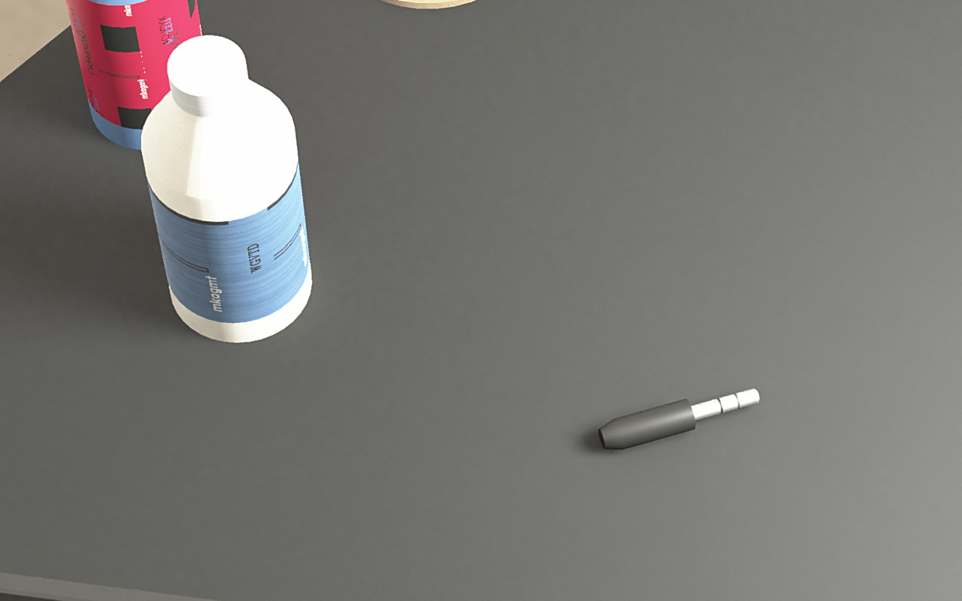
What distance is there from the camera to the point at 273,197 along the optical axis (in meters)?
0.973

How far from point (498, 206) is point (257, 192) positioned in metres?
0.153

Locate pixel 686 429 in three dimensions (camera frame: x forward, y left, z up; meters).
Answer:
(1.008, -0.085, -0.053)

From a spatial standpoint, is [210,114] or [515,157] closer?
[210,114]

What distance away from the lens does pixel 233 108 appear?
0.941m

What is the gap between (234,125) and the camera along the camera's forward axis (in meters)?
0.947

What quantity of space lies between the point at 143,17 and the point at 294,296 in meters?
0.133

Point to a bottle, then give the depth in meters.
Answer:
(226, 196), 0.957 meters

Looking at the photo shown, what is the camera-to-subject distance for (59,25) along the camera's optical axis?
5.436 feet

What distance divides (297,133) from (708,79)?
190mm

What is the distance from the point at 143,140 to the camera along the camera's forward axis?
97.1 centimetres

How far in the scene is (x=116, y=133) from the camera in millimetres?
1096

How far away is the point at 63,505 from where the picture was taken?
998 mm

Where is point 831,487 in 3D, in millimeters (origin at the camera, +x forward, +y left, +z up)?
(1000, -144, -76)

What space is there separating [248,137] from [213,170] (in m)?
0.019

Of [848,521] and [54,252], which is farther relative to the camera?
[54,252]

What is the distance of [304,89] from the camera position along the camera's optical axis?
1.120 meters

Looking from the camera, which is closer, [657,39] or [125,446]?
[125,446]
